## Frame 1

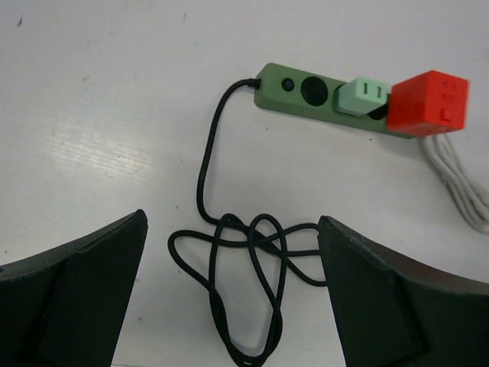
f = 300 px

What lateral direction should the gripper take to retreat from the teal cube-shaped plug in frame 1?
left
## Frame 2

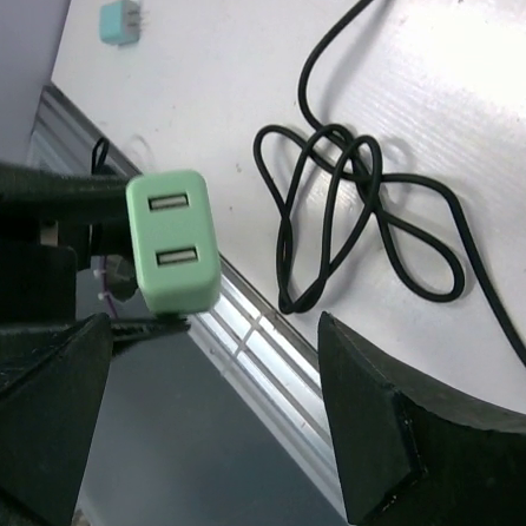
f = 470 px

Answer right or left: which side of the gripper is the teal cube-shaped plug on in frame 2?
left
